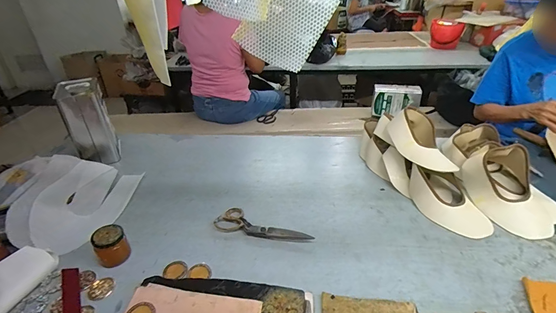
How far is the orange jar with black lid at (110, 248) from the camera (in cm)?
63.3
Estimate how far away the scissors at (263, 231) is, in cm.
69.8
